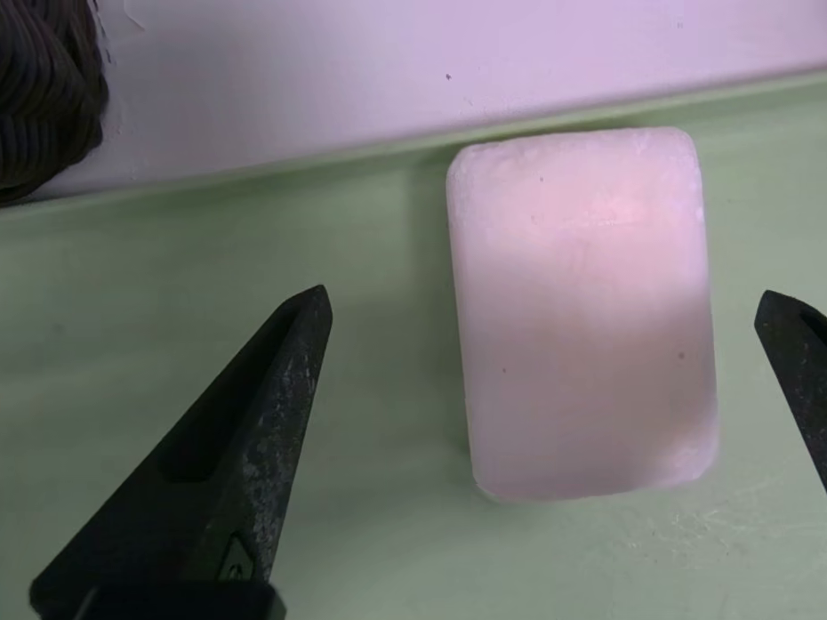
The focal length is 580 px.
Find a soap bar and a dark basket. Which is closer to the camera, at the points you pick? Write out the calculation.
Soap bar: pixel (582, 310), depth: about 13.4 cm
Dark basket: pixel (11, 98), depth: about 11.0 cm
Comparison: 11.0 < 13.4
Closer: dark basket
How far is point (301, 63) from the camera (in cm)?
15.9
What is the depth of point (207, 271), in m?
0.157
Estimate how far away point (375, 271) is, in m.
0.160
